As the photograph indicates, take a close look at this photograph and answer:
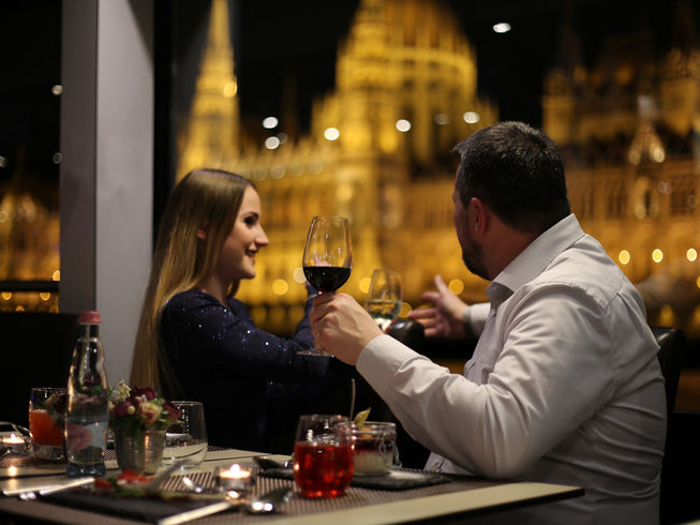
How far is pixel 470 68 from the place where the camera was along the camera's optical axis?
2885 millimetres

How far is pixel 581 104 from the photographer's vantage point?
2.63 m

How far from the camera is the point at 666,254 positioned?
2433 mm

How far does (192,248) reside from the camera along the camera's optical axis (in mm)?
2489

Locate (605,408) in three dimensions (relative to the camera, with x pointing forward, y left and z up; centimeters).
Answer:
(151, -47, -27)

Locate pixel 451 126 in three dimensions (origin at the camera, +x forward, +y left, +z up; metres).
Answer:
(2.95, -0.37, 0.49)

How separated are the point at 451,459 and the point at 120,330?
2.34 metres

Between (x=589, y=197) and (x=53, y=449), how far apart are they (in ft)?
5.83

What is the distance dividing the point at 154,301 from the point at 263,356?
1.44 feet

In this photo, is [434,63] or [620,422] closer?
[620,422]

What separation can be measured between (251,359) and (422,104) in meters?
1.30

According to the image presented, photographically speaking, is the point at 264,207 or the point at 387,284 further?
the point at 264,207

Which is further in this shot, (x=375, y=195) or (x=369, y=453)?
(x=375, y=195)

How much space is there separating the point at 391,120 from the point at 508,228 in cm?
153

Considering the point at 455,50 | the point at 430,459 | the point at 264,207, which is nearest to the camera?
the point at 430,459

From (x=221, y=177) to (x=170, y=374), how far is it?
0.63 meters

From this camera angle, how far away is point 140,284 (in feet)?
11.5

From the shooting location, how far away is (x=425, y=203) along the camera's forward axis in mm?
3040

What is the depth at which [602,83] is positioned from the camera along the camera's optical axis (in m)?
2.58

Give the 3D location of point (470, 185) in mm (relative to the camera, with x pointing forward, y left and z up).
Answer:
(1718, -252, 161)

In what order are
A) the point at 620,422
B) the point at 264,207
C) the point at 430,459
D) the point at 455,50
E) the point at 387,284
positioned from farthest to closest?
the point at 264,207
the point at 455,50
the point at 387,284
the point at 430,459
the point at 620,422

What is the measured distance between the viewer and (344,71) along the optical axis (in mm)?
3296

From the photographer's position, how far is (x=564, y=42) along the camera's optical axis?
266 centimetres
